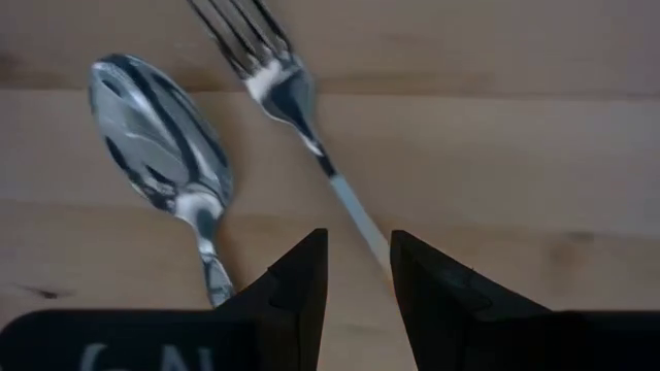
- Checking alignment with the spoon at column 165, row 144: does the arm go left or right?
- Left, as far as I can tell.
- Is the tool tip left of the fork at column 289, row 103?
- no
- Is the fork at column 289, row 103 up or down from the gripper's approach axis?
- It's up in the gripper's frame.
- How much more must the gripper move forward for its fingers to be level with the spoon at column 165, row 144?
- The spoon at column 165, row 144: 2.1 cm.
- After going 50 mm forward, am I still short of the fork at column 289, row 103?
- no
